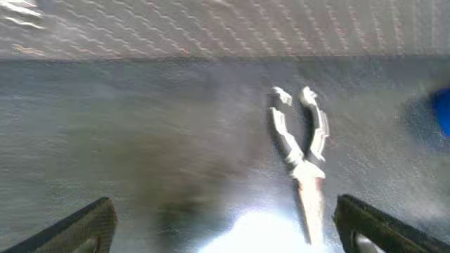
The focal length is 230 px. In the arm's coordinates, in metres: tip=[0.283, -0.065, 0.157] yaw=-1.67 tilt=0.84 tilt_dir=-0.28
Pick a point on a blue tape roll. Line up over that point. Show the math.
Blue tape roll: at (441, 101)
Where the gripper would land: (201, 211)
Gap right in the image ≈ 0.317 m
Gap up in the image ≈ 0.149 m
Image right, in the arm's axes = (cos(yaw), sin(yaw)) = (cos(-1.67), sin(-1.67)) = (-0.099, -0.995)
Image up, in the arm's axes = (-sin(yaw), cos(yaw)) = (0.995, -0.099)
Move = gap right × image right + gap up × image up = 0.317 × (-0.099, -0.995) + 0.149 × (0.995, -0.099) = (0.117, -0.330) m
Goal = tip + move = (0.283, -0.065) + (0.117, -0.330) = (0.400, -0.395) m
Distance to move = √(0.117² + (-0.330)²) = 0.350 m
Lined up before moving (within 0.02 m)? 0.350 ≥ 0.02, so no
